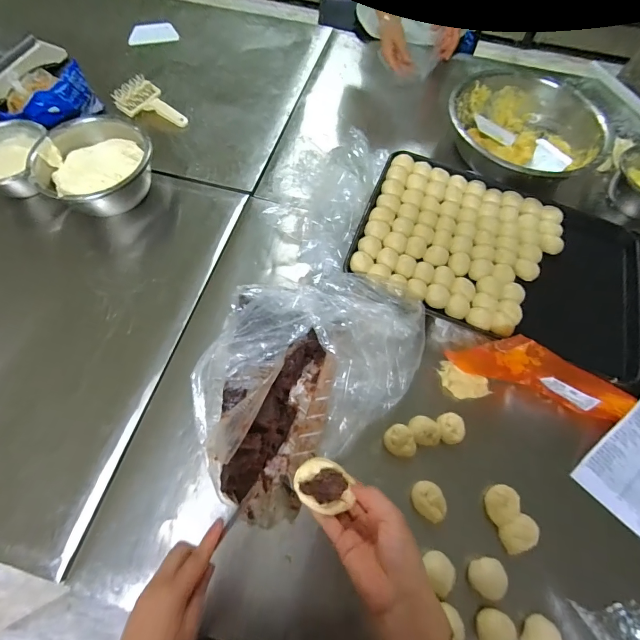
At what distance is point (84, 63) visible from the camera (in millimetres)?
1541

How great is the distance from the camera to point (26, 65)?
3.275ft

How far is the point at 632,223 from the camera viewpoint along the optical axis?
911 mm

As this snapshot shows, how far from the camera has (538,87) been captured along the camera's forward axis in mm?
934

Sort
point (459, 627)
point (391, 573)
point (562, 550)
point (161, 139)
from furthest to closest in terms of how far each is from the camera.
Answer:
1. point (161, 139)
2. point (562, 550)
3. point (459, 627)
4. point (391, 573)

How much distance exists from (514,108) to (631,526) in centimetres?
100.6

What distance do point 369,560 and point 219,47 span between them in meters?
1.401

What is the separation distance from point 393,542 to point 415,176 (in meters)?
0.750

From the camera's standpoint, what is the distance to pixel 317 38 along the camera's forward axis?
1.190 meters

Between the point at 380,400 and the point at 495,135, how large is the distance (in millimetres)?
740

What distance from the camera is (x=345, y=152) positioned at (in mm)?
798

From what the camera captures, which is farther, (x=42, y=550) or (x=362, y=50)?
(x=362, y=50)

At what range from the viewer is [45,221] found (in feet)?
3.085

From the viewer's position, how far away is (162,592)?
13.69 inches

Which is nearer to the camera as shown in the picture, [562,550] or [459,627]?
[459,627]

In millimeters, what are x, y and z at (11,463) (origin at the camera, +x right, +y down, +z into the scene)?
(-508, 236, 596)

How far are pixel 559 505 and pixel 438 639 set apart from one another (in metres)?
0.503

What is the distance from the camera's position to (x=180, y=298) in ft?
2.498

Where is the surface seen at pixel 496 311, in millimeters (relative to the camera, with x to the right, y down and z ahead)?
(348, -16, 716)

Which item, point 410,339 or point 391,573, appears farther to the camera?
point 410,339

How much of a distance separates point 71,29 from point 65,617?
216.7 centimetres

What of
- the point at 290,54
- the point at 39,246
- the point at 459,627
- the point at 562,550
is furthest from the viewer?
the point at 290,54

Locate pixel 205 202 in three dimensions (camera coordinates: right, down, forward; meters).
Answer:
(-0.279, -0.285, 0.881)
